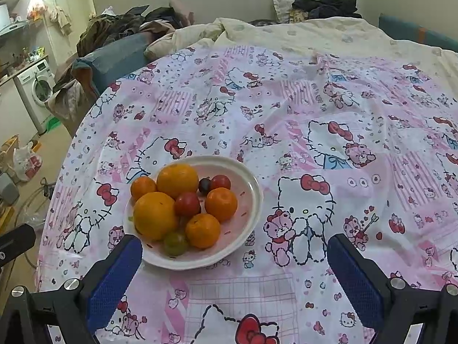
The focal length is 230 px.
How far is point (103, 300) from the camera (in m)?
0.066
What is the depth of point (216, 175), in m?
0.333
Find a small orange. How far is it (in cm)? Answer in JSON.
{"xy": [203, 228], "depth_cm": 25.9}
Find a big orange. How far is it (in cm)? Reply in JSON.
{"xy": [177, 178], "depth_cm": 30.7}
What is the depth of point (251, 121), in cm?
46.2
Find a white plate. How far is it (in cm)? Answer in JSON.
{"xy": [236, 230], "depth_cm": 28.1}
